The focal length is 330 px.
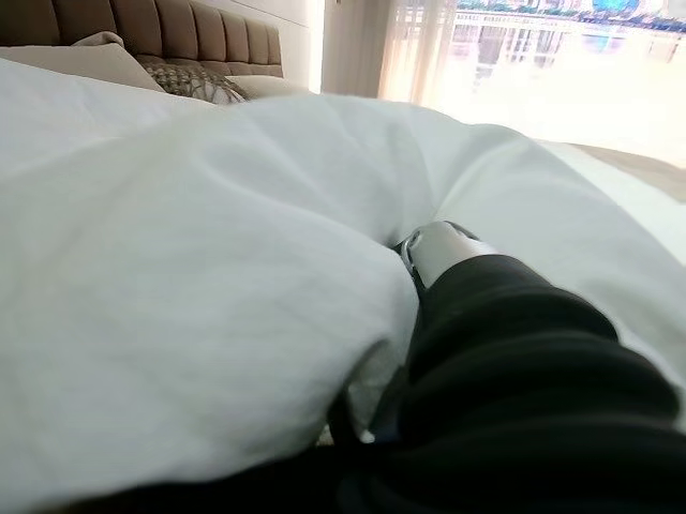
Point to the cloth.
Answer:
[193, 289]

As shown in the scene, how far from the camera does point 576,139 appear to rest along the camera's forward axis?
2.706 m
